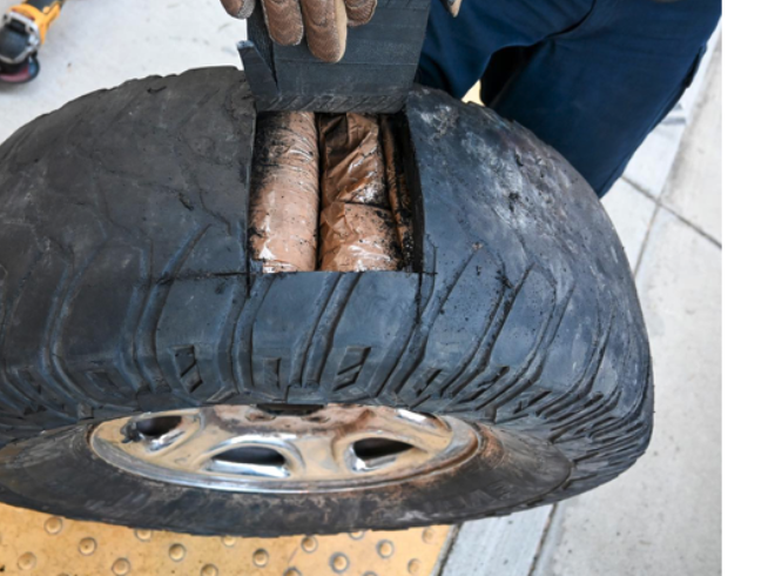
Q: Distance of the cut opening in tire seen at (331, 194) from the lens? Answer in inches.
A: About 47.3 in.
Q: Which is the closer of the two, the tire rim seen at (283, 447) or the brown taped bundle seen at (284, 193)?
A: Closer: the brown taped bundle
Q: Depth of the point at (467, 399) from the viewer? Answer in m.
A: 1.115 m or so.
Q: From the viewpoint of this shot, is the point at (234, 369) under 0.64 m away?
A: no
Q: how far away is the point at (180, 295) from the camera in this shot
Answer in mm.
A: The depth is 1055 mm.
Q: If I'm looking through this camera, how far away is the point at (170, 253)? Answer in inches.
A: Looks like 42.0 in.
